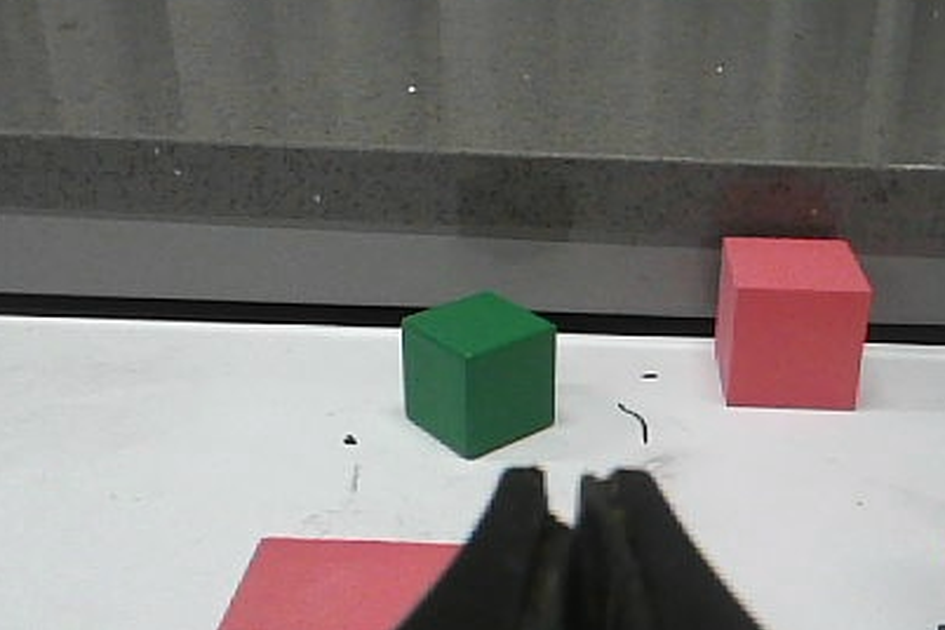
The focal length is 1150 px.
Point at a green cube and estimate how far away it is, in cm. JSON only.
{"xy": [480, 353], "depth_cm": 46.6}
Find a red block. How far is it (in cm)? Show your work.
Location: (793, 295)
Endpoints: (790, 407), (796, 241)
Span in pixels = √((796 − 790)² + (407 − 241)²) = 166 px
True span ≈ 7.9 cm
Depth = focal length × true span ÷ span in pixels = 1150 × 7.9 ÷ 166 = 54.7 cm
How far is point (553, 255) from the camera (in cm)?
58.3
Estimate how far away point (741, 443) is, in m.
0.502
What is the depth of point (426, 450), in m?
0.488
